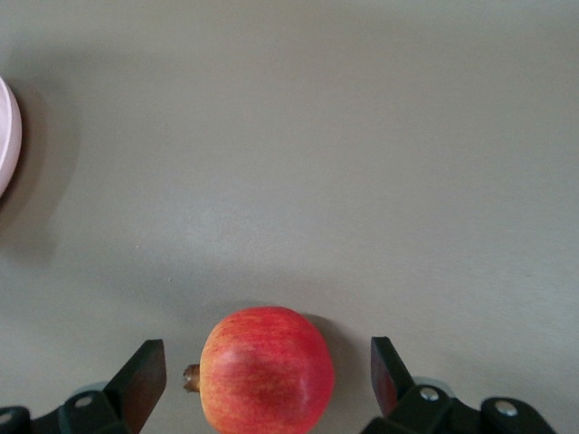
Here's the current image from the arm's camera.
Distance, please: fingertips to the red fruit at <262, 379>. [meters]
~0.025 meters
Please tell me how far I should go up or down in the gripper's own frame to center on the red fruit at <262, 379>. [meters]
down by 0.023 meters
